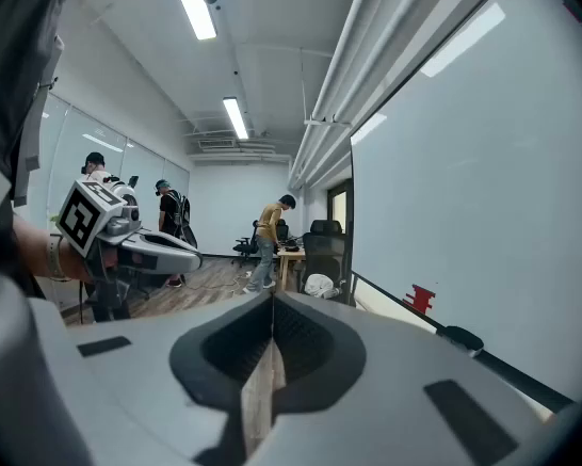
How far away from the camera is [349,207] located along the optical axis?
247.3 centimetres

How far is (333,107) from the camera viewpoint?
116.0 cm

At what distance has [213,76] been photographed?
1.55 m

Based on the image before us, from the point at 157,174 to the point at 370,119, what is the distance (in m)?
3.57

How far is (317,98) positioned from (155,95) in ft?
9.82

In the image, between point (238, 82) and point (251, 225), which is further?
point (251, 225)

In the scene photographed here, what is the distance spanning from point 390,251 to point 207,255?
411.9cm

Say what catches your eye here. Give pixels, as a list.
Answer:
- eraser (461,338)
- red holder (422,299)

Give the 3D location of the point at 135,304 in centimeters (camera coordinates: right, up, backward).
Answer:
(-188.4, -96.4, -141.4)

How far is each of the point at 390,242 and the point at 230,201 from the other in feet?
12.41

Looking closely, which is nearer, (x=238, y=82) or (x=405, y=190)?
(x=405, y=190)

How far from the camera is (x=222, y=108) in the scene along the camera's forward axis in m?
2.34

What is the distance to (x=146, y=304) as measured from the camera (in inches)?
59.15

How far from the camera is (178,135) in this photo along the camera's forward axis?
108.03 inches

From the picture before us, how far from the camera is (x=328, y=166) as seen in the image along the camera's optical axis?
2.48m

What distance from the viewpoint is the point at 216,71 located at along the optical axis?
148.5cm

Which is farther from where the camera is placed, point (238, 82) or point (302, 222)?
point (302, 222)

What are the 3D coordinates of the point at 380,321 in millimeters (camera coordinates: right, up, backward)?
(44, -44, -72)
